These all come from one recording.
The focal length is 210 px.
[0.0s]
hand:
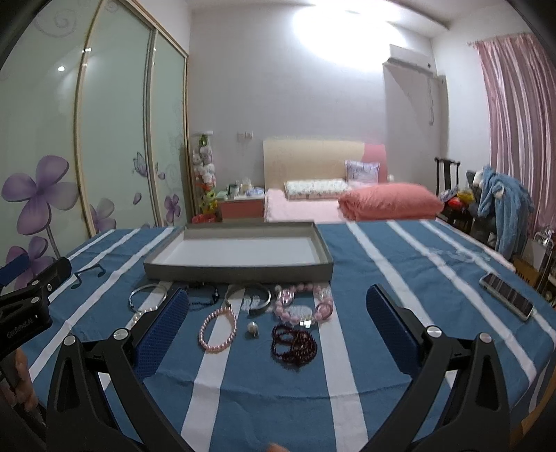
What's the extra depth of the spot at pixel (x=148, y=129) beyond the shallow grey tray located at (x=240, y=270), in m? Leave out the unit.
1.04

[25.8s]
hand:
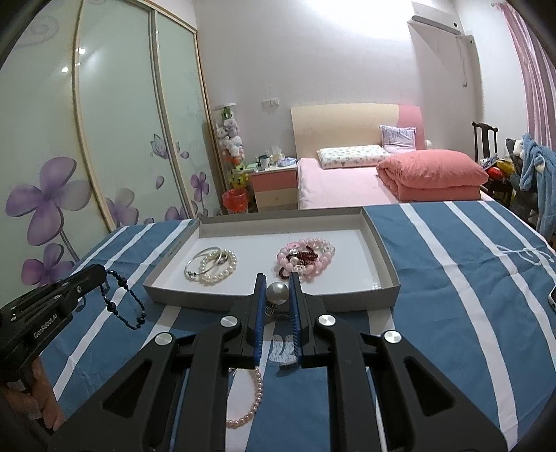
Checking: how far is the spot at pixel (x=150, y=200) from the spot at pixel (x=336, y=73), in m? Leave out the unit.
2.09

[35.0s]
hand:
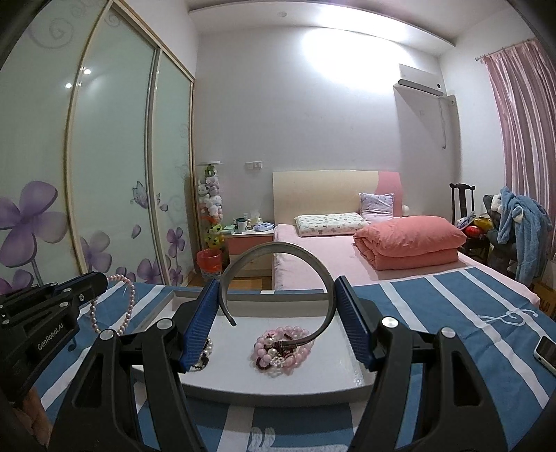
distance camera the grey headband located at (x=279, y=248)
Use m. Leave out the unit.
0.13

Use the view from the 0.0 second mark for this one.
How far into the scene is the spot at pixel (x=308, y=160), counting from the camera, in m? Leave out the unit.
2.31

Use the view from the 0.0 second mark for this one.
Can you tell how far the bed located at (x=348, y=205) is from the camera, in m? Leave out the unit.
1.61

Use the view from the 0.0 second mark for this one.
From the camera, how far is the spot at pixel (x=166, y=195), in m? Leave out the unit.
1.77

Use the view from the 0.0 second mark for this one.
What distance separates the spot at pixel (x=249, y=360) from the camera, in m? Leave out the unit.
0.20

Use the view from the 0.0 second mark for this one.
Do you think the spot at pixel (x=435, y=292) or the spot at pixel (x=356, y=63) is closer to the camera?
spot at pixel (x=435, y=292)

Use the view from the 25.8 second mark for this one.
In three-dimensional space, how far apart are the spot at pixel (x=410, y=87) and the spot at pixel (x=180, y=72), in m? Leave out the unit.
2.40

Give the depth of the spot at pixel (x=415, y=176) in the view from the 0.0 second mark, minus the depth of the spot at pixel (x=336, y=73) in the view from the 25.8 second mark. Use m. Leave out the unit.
0.69

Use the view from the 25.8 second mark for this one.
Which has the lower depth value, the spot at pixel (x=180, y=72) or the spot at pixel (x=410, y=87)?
spot at pixel (x=180, y=72)

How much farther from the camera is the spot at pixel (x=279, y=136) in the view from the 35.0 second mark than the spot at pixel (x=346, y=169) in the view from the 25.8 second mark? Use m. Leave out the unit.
0.47

